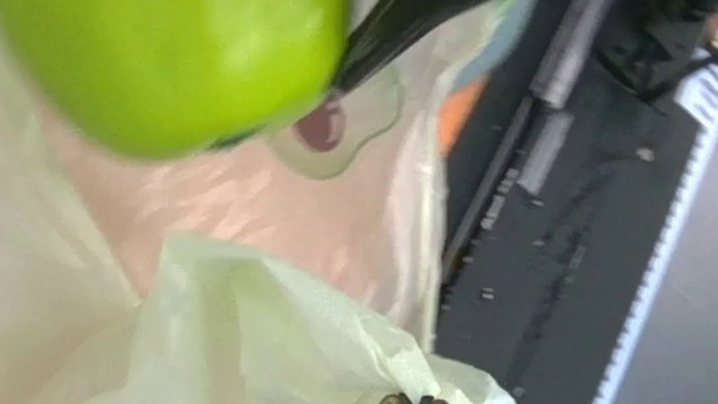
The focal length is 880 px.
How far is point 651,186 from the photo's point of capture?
0.538 metres

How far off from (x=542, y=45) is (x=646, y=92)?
77mm

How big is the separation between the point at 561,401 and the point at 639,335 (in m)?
0.075

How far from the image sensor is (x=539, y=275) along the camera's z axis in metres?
0.482

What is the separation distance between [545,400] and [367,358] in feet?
1.110

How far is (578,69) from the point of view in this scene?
1.714 feet

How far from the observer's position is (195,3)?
17.2 cm

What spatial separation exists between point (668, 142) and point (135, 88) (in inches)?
17.52

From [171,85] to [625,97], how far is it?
1.357 feet

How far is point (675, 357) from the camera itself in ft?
1.734

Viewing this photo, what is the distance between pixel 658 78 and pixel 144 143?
43.1 cm

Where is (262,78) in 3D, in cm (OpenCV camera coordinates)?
(-1.9, -2.4, 18.2)

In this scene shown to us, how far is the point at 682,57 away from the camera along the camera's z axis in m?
0.559

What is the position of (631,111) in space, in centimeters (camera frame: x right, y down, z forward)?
(16.8, -5.5, 53.8)

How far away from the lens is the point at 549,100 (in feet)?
1.667

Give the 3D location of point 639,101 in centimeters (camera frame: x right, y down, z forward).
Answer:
(17.5, -6.1, 54.2)

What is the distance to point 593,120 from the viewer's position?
0.522 meters

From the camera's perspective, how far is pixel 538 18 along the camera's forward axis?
521 mm
